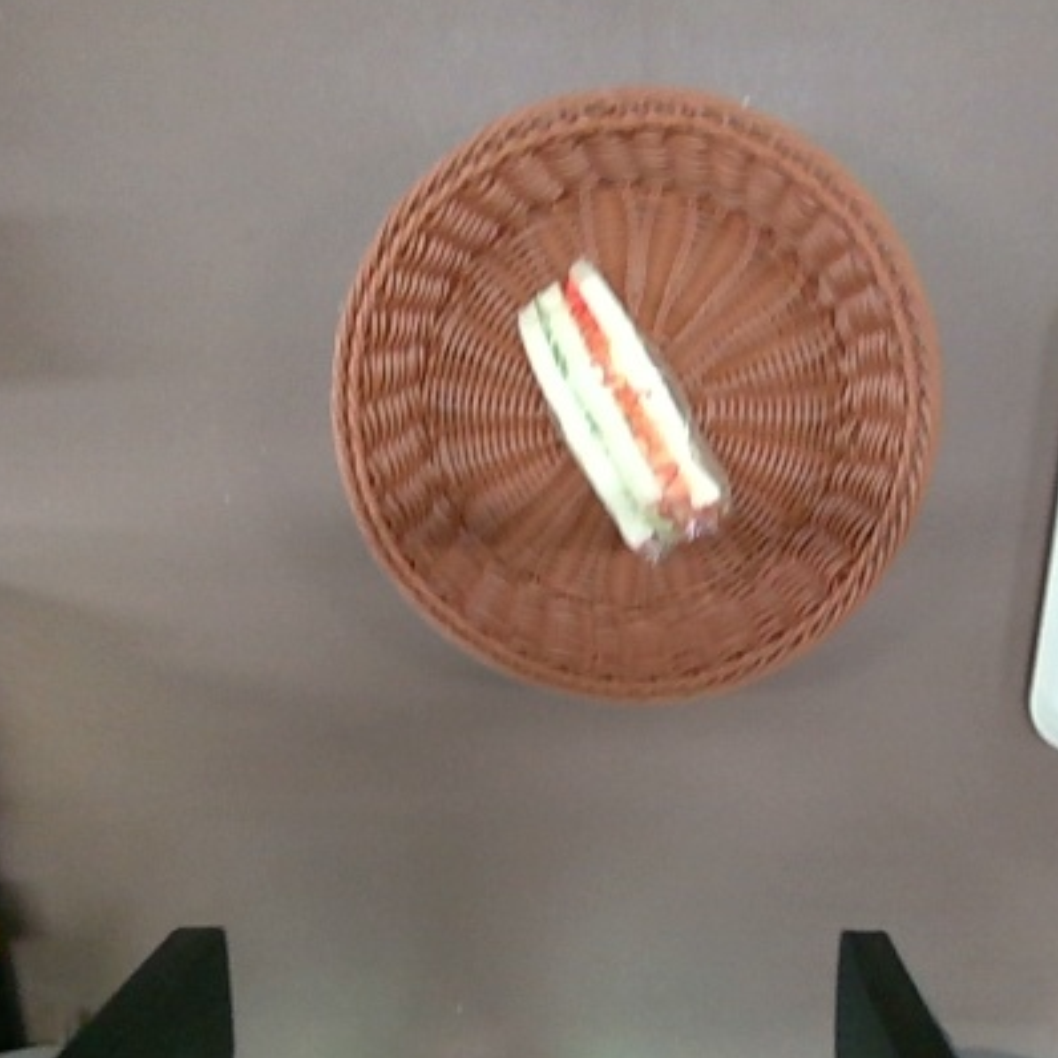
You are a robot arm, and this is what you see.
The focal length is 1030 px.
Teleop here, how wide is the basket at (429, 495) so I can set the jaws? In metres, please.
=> 0.29 m
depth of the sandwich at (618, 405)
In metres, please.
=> 0.46 m
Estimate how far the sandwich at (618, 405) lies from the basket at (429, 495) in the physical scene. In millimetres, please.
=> 138 mm
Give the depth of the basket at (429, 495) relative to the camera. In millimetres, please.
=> 546 mm
